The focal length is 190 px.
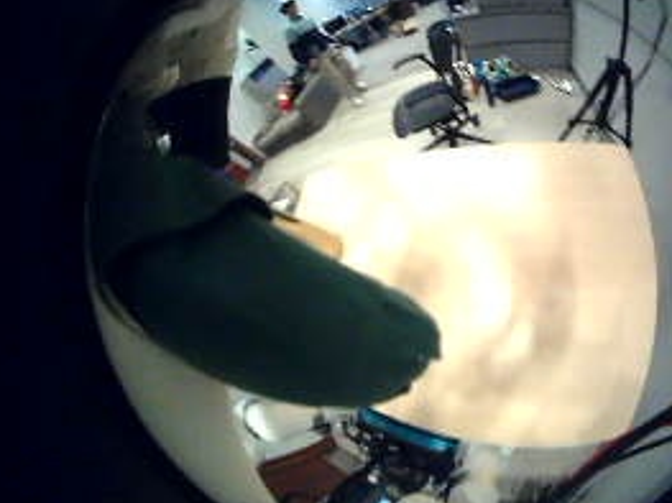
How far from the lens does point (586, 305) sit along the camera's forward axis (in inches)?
5.78

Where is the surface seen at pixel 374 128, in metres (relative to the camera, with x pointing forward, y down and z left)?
(2.066, -1.485, -0.351)

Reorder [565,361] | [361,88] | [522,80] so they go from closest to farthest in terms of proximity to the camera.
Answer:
[565,361] < [522,80] < [361,88]

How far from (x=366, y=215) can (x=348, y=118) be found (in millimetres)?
2766

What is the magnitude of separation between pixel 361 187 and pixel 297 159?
2992 millimetres

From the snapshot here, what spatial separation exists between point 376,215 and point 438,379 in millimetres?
513

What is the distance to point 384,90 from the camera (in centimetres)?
237.3

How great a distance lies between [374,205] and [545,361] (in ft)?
2.185

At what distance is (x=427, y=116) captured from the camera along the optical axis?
974 millimetres

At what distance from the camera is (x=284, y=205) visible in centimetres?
250.6

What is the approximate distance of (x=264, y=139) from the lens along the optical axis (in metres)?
3.773

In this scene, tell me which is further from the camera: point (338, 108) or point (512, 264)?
point (338, 108)

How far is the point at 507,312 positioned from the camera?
281 mm

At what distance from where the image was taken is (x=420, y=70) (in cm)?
204.0

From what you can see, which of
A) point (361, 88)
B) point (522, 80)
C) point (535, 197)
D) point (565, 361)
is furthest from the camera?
point (361, 88)

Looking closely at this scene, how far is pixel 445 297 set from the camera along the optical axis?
39.6 cm

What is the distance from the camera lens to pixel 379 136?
6.335 feet

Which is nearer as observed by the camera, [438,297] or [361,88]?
[438,297]

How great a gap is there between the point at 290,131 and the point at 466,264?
12.419 feet

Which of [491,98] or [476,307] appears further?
[491,98]

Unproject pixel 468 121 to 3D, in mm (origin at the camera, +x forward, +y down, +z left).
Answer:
(1107, -1125, -1011)

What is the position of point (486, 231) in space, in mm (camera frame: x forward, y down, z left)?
(354, -43, -349)

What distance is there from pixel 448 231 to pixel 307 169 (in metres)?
2.790
